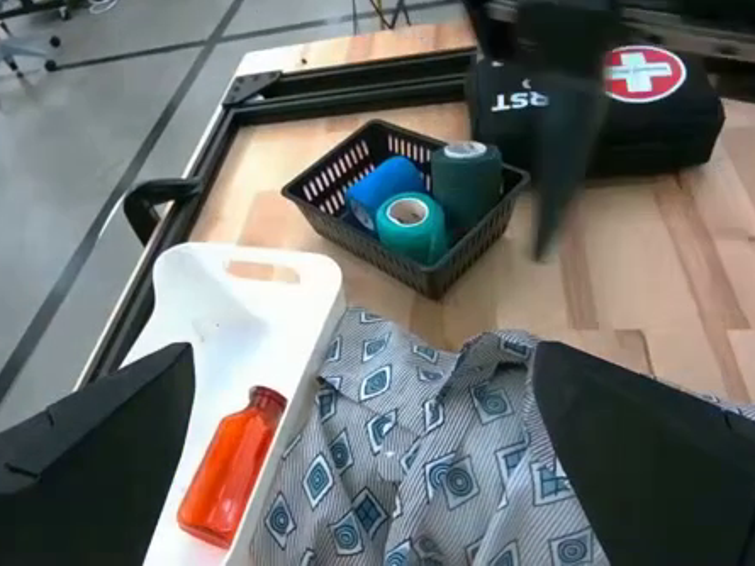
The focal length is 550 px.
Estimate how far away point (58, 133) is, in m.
2.717
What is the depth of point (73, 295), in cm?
186.7
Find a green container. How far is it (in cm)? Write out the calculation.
Location: (465, 177)
Opposite edges: (431, 188), (501, 188)
Apparent size = 501 - 431 = 70 px
True size ~ 4.8 cm
Depth = focal length * true size / apparent size = 550 * 4.8 / 70 = 37.7 cm
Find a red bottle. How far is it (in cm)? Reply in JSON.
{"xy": [229, 466], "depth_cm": 30.3}
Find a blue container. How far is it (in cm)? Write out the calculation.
Location: (384, 183)
Opposite edges: (354, 216), (415, 164)
Apparent size = sqrt((415 - 354)**2 + (216 - 164)**2) = 80 px
True size ~ 6.2 cm
Depth = focal length * true size / apparent size = 550 * 6.2 / 80 = 42.6 cm
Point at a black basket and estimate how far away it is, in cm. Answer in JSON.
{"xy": [457, 249], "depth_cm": 36.1}
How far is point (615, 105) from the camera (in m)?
0.399
